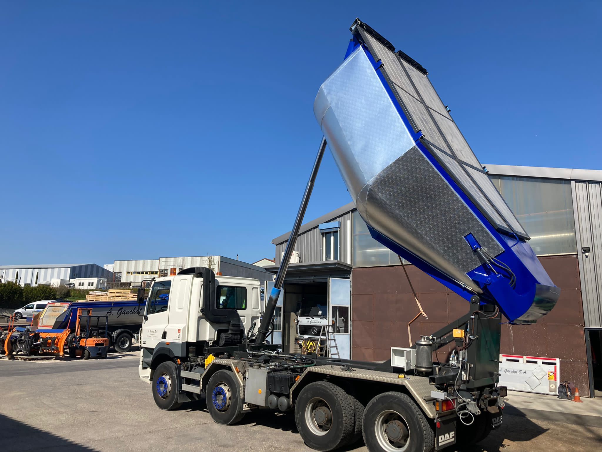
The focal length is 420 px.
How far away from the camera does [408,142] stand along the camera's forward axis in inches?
232

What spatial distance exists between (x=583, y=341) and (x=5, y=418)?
47.9 ft

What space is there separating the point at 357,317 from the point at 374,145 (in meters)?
11.7

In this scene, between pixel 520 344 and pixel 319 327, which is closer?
pixel 520 344

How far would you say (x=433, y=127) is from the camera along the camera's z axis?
656 cm

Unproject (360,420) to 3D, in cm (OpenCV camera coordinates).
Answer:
(90, 294, 634)

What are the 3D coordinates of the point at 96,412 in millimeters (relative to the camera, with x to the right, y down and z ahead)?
(-4250, 3865, 8719)

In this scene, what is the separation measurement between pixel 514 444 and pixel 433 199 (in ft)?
15.2

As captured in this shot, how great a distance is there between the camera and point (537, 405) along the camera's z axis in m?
10.6

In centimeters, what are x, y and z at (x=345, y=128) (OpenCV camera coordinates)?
(74, -160, 689)

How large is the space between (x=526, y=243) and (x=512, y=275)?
4.10 ft

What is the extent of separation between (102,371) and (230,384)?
9856 mm

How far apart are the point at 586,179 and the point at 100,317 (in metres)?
22.2

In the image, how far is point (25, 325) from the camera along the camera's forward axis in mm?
25859

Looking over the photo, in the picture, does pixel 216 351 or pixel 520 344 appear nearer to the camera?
pixel 216 351

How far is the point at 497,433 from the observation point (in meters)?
7.93

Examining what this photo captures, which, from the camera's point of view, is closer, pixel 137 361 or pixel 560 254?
pixel 560 254

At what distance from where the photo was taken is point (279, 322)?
19953 mm

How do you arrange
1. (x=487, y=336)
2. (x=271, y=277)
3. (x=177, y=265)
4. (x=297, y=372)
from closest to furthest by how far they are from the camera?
1. (x=487, y=336)
2. (x=297, y=372)
3. (x=271, y=277)
4. (x=177, y=265)

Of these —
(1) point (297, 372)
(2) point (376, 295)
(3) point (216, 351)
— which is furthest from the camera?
(2) point (376, 295)

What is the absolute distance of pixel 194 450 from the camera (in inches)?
251

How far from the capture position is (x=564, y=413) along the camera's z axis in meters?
9.83

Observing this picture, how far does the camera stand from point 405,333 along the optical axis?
15.4 meters
